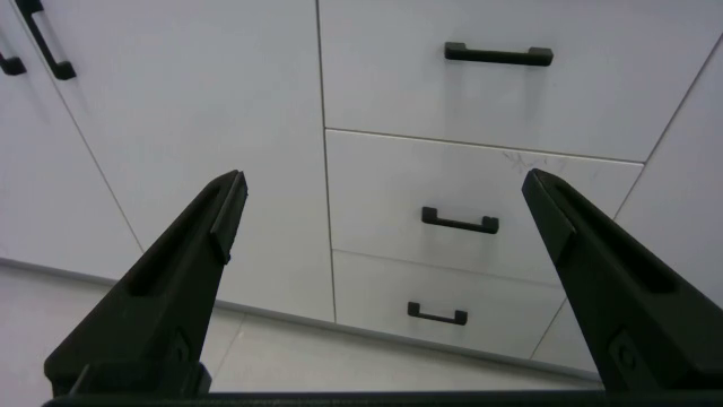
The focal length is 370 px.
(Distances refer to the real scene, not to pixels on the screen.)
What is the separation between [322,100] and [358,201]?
151 millimetres

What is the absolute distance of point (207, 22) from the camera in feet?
1.355

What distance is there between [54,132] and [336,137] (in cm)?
44.0

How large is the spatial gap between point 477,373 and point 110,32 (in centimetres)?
79.8

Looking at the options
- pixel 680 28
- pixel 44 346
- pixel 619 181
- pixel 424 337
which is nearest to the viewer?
pixel 680 28

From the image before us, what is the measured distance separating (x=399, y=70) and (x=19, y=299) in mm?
1006

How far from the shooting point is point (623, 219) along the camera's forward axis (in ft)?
1.527

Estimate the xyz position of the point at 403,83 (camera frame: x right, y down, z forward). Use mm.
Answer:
(51, -142, 413)

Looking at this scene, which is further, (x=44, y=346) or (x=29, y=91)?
(x=44, y=346)

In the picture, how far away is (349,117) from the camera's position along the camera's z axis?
0.450 m

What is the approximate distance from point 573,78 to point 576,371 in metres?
0.556

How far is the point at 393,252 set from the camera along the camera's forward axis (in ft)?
1.883

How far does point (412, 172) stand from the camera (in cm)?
48.1

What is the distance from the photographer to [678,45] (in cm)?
34.5

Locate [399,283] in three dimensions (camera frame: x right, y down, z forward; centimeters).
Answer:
(6.8, 11.9, 61.4)

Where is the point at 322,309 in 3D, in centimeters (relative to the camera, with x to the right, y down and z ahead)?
(-6.7, 18.3, 69.6)

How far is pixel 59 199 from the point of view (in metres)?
0.655

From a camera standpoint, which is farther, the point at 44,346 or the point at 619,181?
the point at 44,346

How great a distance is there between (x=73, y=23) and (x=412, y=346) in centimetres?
74.1

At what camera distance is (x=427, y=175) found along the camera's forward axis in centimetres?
48.0

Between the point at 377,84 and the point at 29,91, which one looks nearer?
the point at 377,84

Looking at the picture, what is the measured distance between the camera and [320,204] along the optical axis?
0.539m

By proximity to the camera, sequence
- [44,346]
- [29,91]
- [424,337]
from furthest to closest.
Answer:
[44,346] → [424,337] → [29,91]
